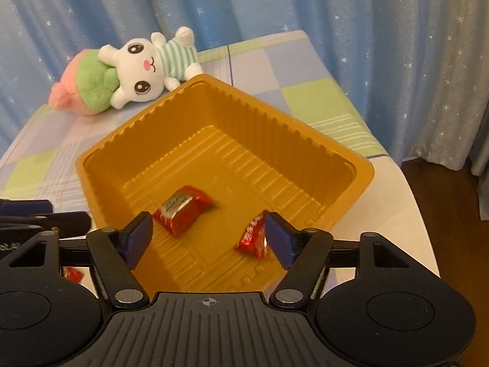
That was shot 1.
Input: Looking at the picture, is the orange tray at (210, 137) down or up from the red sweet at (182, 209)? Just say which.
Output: up
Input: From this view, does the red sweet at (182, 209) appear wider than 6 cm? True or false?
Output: false
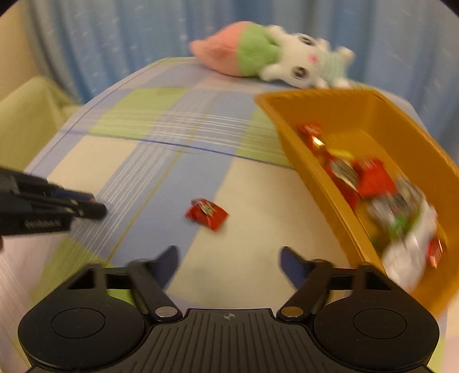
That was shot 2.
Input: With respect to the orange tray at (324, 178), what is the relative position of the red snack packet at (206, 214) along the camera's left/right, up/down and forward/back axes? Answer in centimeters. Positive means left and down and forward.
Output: +8.9, +2.9, +5.4
